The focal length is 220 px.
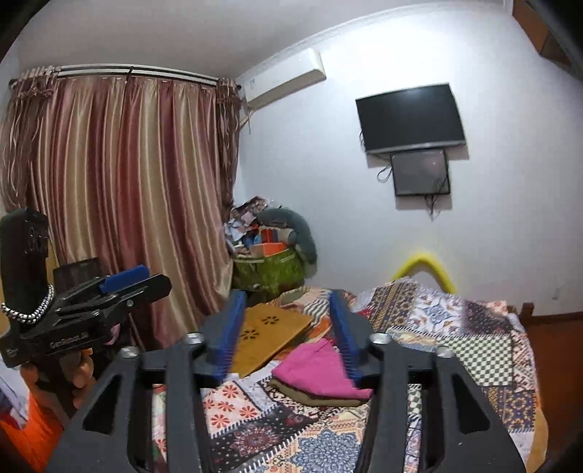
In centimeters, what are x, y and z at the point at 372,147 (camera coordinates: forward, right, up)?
(140.1, 61.4, 66.1)

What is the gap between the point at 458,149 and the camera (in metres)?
1.063

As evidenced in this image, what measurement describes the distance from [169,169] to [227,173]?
2.094ft

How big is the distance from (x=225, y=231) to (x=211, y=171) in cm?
59.1

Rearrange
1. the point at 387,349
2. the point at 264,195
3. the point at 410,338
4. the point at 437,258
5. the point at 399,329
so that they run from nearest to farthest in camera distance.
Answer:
the point at 387,349, the point at 410,338, the point at 399,329, the point at 437,258, the point at 264,195

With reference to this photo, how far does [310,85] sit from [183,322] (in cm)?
225.9

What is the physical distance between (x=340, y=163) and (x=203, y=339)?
176.8 cm

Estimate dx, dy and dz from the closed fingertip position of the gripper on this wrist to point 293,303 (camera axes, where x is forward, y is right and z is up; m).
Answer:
(1.037, 0.047, -0.293)

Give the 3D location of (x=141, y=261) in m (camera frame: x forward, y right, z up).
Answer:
(1.422, -1.060, -0.147)

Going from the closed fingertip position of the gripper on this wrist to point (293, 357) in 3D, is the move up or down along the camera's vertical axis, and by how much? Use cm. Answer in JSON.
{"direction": "down", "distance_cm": 27.2}

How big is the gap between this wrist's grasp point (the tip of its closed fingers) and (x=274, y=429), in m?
0.428

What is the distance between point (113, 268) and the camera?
131.3 cm

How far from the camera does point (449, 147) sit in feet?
3.608

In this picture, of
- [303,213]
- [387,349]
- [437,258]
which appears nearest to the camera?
[387,349]

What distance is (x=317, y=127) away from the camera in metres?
1.696

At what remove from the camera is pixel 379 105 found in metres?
1.271

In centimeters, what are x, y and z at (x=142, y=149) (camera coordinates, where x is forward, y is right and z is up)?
(142.9, -114.1, 74.2)

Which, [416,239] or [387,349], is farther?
[416,239]

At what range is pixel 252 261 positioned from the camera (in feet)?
5.832

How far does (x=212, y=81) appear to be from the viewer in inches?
75.43

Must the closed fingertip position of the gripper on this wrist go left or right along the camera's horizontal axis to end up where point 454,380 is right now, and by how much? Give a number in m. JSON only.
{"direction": "right", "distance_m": 0.058}

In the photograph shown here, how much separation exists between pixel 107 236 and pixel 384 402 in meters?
1.821

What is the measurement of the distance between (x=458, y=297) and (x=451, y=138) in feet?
3.352

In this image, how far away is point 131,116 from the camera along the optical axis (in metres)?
1.303

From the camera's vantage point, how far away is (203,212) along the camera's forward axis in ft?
6.056

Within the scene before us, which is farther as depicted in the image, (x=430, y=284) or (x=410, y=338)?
(x=430, y=284)

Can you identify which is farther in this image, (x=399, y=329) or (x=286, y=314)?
(x=286, y=314)
